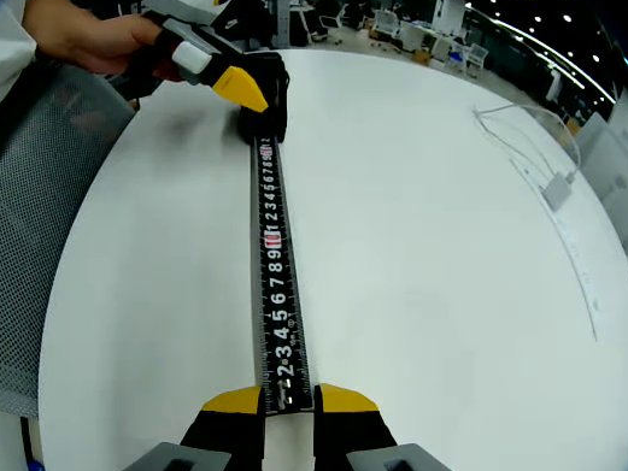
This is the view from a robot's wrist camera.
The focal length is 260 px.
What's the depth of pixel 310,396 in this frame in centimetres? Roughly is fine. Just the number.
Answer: 10
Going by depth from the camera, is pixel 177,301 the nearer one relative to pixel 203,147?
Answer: Yes
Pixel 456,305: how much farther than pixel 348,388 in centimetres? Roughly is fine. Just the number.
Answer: 4
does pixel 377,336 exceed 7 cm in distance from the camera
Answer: Yes
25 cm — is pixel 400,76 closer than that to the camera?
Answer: No
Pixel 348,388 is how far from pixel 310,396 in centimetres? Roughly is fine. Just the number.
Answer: 3
